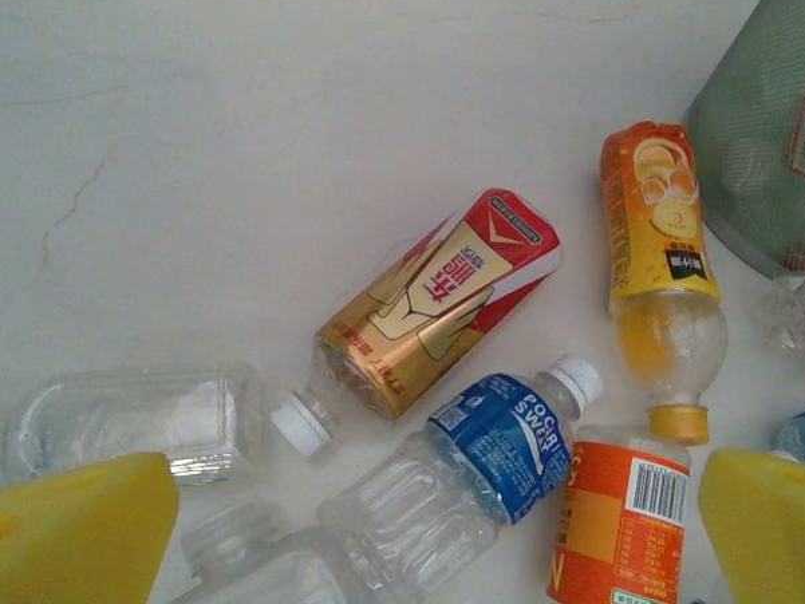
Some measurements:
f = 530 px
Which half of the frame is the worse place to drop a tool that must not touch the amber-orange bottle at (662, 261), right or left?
Right.
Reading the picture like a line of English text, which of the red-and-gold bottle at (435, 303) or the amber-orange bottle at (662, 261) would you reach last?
The amber-orange bottle.
